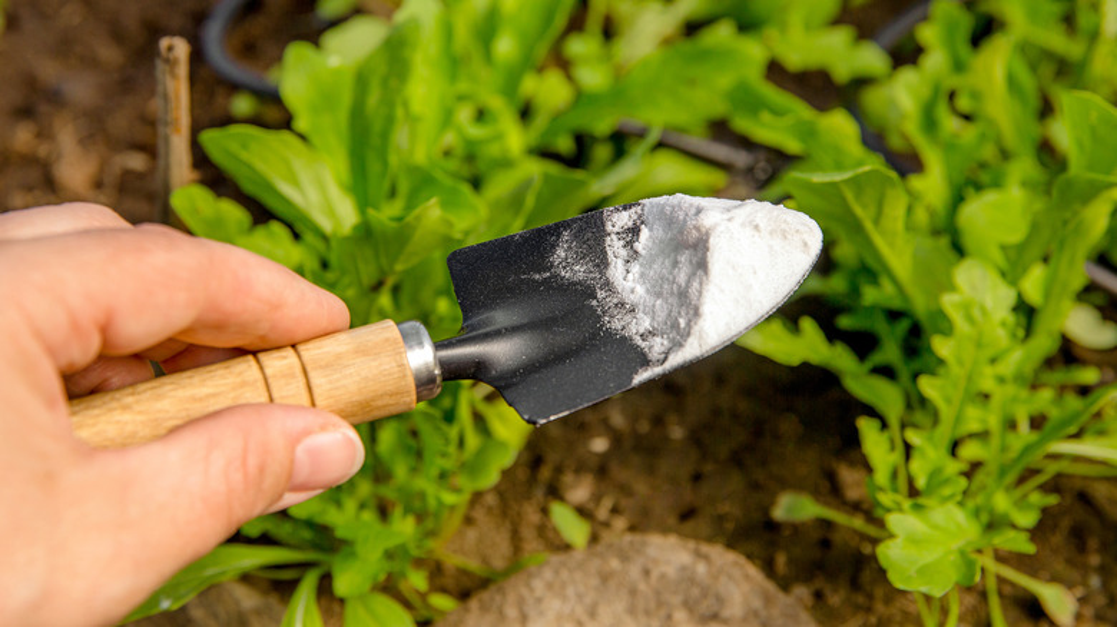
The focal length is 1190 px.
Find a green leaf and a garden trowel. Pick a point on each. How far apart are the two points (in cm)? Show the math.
Green leaf: pixel (670, 88), depth ≈ 43.5 cm
Garden trowel: pixel (523, 321), depth ≈ 30.9 cm
Difference in the image plane ≈ 9.8 cm
Depth difference = 43.5 - 30.9 = 12.6 cm
Distance = √(difference in the image plane² + depth difference²) = √(9.8² + 12.6²) = 16.0 cm
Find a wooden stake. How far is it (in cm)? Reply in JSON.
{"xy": [173, 122], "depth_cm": 37.2}
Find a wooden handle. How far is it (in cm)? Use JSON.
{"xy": [259, 378], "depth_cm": 27.9}
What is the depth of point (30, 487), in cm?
23.2
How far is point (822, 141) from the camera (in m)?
0.380
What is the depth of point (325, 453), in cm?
27.5
